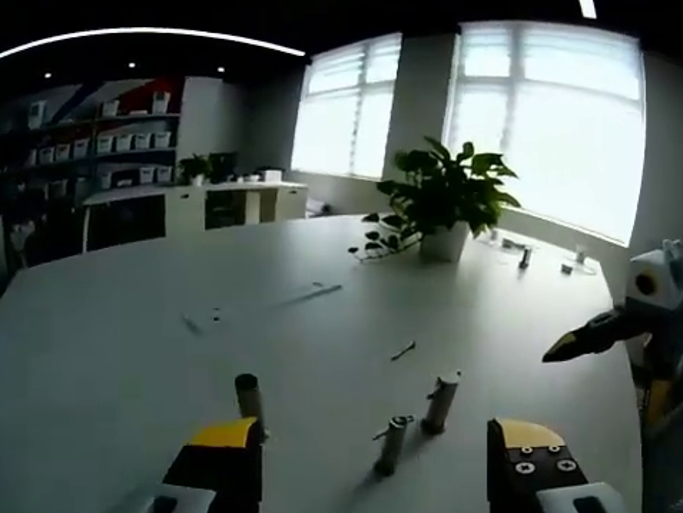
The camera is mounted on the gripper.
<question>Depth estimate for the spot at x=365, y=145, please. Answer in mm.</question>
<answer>I'd say 3436 millimetres.</answer>
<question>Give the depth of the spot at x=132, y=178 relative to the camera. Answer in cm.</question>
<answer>Maybe 417.8 centimetres.</answer>
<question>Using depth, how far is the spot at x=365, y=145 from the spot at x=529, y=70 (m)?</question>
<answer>Approximately 2.030 metres.</answer>
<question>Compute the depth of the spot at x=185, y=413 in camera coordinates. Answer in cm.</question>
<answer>The camera is 24.3 centimetres from the spot at x=185, y=413.</answer>
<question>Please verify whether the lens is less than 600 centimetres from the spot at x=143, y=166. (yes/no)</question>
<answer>Yes.</answer>
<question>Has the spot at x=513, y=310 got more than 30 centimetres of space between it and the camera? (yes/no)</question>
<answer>Yes.</answer>
